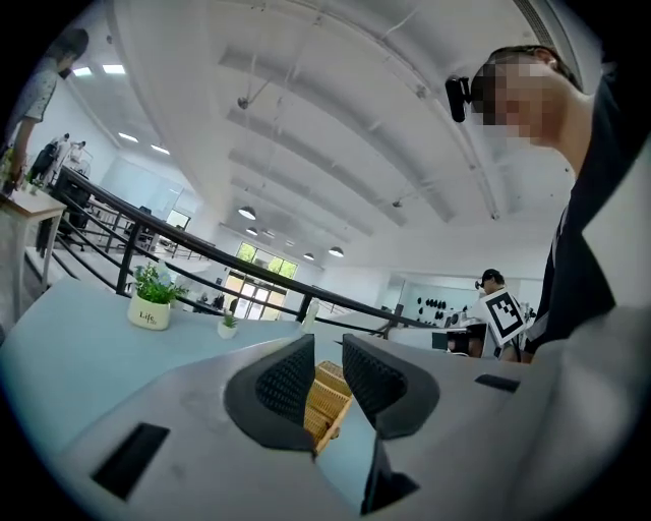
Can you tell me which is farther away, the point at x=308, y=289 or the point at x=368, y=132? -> the point at x=368, y=132
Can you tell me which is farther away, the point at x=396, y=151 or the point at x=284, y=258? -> the point at x=284, y=258
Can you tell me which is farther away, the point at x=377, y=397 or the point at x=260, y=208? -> the point at x=260, y=208
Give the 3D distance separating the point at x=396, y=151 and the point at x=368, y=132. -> approx. 0.61m
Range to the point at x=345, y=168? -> approx. 3.31m
